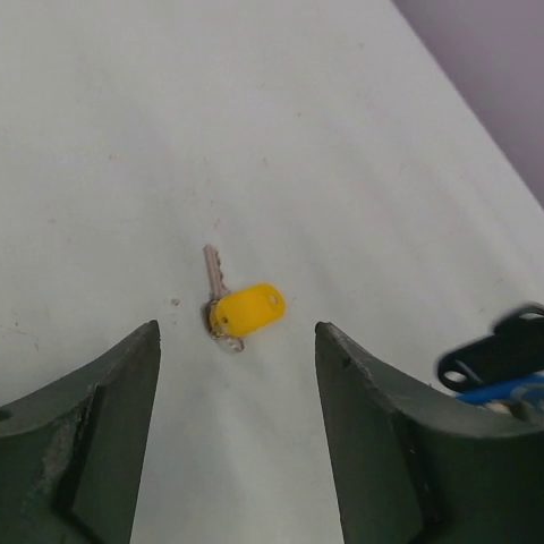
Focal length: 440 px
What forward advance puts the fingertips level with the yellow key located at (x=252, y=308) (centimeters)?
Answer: 5.3 centimeters
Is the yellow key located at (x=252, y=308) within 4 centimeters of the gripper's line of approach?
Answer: no
